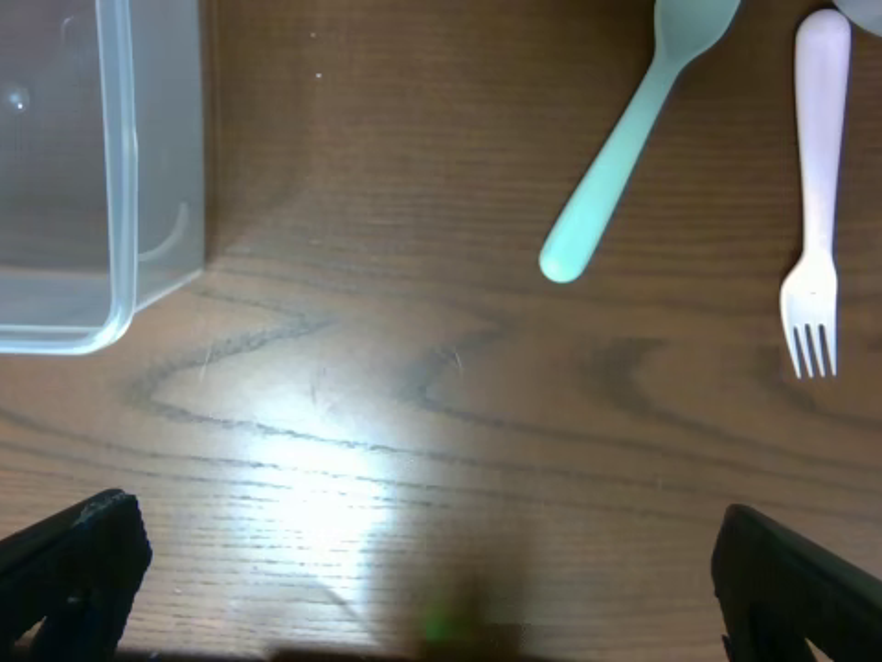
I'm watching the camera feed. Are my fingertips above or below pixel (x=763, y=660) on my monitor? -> In the photo, the fingertips are above pixel (x=763, y=660).
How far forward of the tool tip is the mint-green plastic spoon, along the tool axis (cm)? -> 20.8 centimeters or so.
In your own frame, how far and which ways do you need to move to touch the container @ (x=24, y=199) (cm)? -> About 18.9 centimeters to the left, 1.1 centimeters up and 20.6 centimeters forward.
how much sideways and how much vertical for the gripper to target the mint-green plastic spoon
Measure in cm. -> Shift 11.4 centimeters to the right and 7.9 centimeters up.
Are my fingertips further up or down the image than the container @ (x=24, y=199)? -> In the image, the fingertips appear further down.
